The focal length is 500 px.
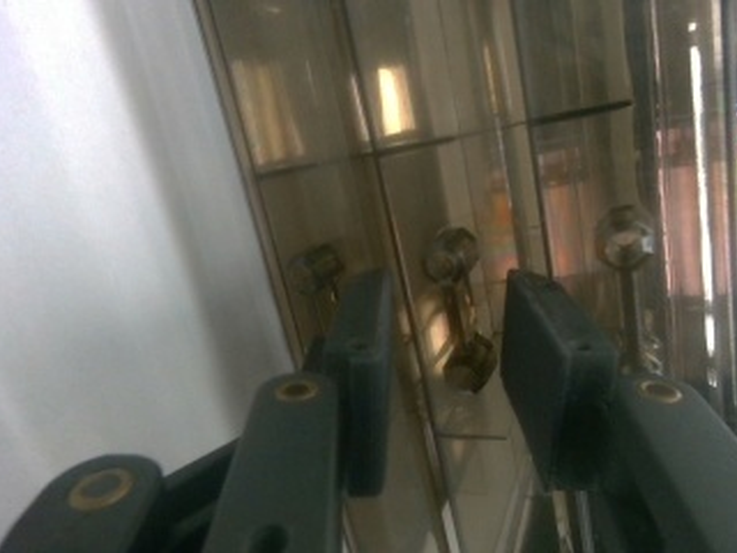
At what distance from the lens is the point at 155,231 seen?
10.8 cm

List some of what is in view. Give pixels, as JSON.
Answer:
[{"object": "smoky transparent drawer box", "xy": [459, 139]}, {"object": "small brass knob", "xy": [470, 360]}]

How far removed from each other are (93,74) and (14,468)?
0.071m

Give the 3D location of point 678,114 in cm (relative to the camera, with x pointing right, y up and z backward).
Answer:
(4.7, 2.5, -7.2)

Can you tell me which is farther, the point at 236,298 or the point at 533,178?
the point at 236,298

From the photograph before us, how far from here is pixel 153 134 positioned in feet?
0.356

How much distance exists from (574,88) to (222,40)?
0.268ft

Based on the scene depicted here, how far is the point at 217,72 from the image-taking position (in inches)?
4.78

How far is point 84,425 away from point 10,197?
0.041m

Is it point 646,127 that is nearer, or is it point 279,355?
point 646,127

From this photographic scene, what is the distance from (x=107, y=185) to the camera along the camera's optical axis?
0.326 feet

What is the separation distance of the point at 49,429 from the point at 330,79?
78mm

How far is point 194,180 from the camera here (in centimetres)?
11.7

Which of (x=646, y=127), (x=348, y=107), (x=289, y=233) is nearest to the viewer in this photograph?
(x=646, y=127)

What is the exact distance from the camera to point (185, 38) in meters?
0.118

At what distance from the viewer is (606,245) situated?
8.4 cm

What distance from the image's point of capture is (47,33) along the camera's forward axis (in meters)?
0.092

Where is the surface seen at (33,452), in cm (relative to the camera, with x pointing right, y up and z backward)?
(-5.4, -2.9, -8.5)
